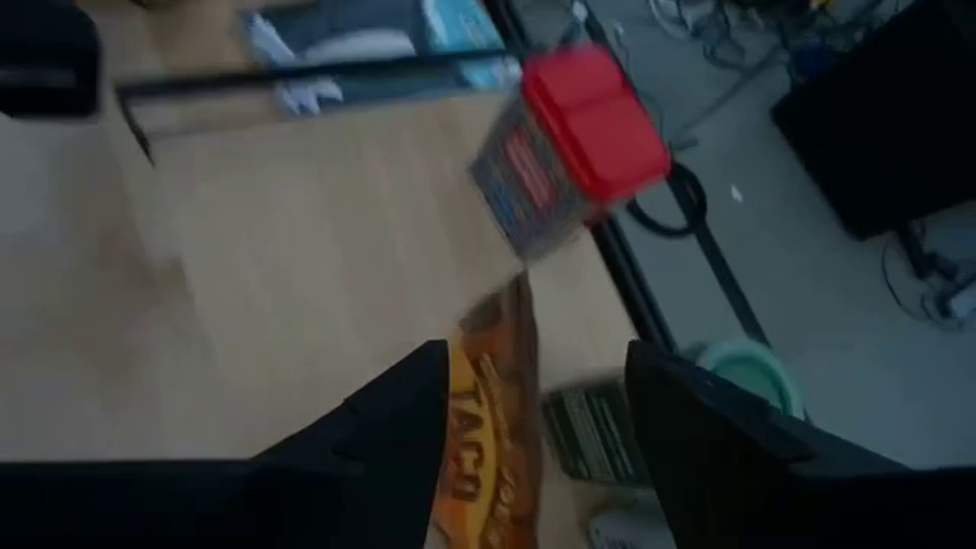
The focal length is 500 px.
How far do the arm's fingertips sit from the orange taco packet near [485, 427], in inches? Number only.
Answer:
1.3
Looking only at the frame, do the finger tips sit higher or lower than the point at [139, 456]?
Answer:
higher
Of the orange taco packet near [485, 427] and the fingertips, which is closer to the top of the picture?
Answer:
the fingertips
